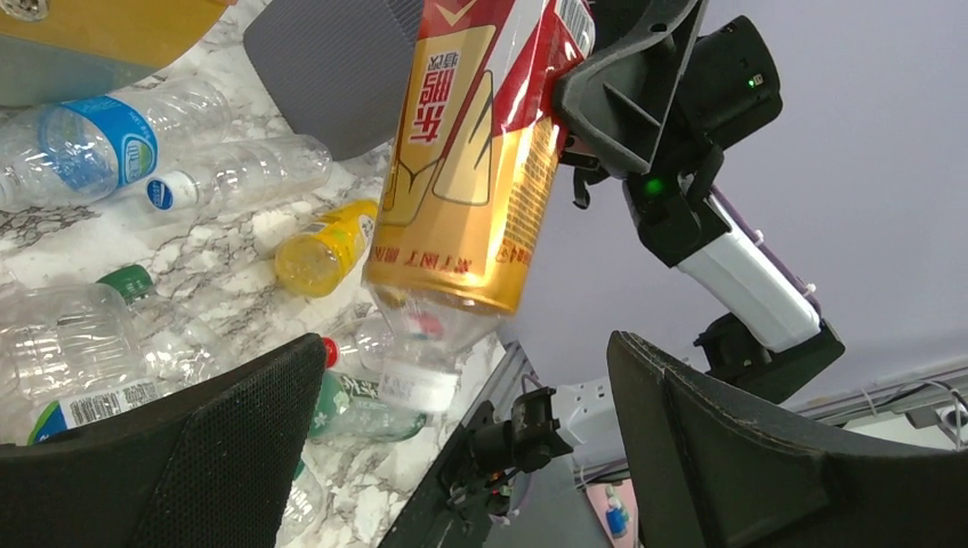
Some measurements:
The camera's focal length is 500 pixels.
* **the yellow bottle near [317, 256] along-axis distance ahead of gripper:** 10.0 inches.
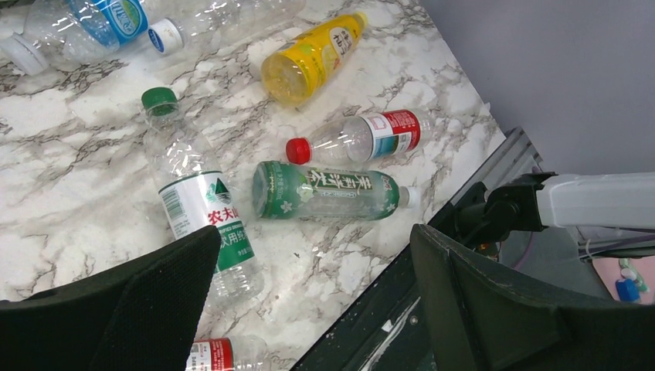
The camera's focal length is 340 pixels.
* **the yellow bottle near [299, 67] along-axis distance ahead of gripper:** 10.7 inches.
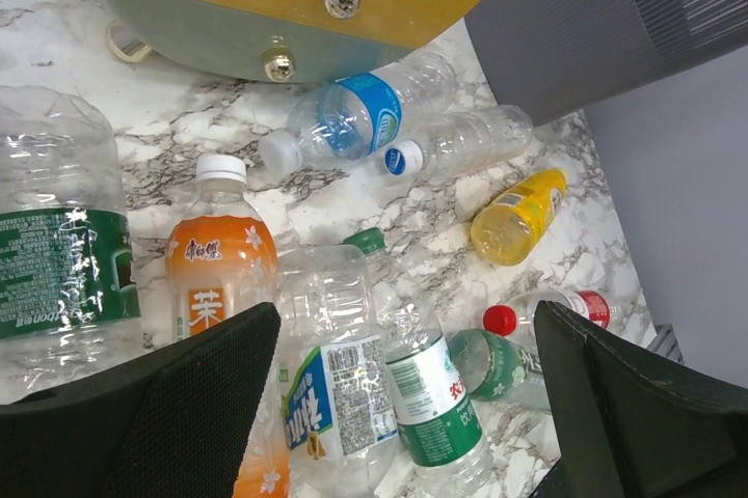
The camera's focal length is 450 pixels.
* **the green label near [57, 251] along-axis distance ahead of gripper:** 2.0 inches.
